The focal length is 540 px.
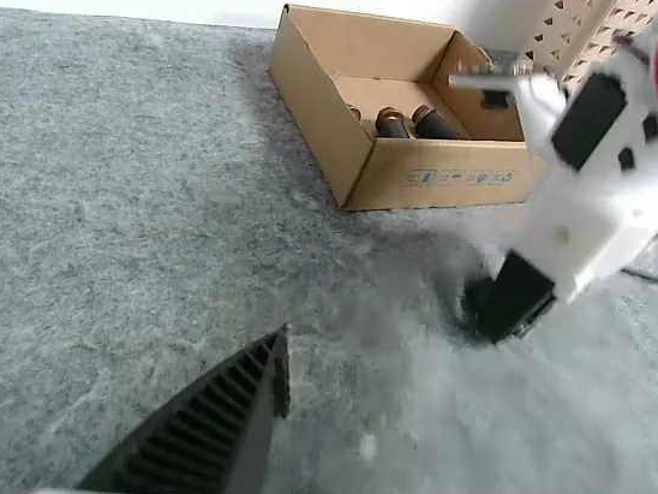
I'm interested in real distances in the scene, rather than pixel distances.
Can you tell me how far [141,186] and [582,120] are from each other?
209 mm

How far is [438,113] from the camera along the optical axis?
44.1 centimetres

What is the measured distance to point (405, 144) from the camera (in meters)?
0.295

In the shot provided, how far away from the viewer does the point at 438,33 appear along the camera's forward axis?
435 mm

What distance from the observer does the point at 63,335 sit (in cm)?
21.4

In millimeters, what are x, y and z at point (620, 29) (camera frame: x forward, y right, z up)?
(463, 244, 182)

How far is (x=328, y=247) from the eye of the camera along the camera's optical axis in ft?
0.974

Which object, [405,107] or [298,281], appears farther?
[405,107]

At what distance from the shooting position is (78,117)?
0.306 m

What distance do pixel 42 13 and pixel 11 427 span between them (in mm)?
289

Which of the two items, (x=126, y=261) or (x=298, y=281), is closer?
(x=126, y=261)

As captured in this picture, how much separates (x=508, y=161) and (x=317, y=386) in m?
0.196

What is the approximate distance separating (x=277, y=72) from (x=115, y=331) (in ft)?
0.769

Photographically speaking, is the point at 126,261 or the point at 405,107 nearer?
the point at 126,261

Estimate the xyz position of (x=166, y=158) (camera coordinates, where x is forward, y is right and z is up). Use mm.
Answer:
(306, -92, 50)

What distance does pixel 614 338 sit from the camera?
32.0cm

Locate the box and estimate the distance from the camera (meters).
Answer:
(442, 176), 0.328 meters

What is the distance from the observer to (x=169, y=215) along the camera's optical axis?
0.908ft
